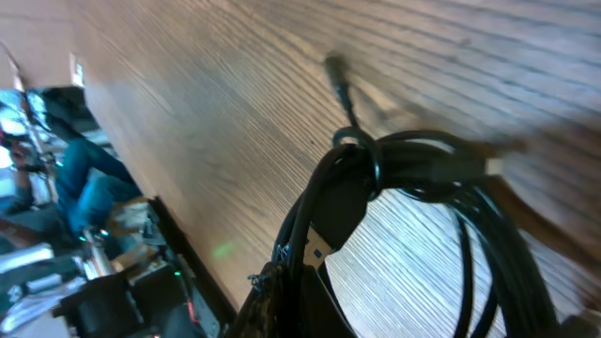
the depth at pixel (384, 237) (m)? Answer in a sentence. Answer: The estimated depth of pixel (384, 237) from the camera is 0.200 m.
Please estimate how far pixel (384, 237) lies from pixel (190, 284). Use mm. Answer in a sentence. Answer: The direct distance between pixel (384, 237) and pixel (190, 284) works out to 347 mm.
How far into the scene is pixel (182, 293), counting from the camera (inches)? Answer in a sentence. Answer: Looking through the camera, pixel (182, 293) is about 17.4 in away.
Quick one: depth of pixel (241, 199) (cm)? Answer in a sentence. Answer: The distance from the camera to pixel (241, 199) is 32.3 cm.
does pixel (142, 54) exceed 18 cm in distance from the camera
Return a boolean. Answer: True
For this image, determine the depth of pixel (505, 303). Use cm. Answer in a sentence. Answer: The distance from the camera to pixel (505, 303) is 13.6 cm.
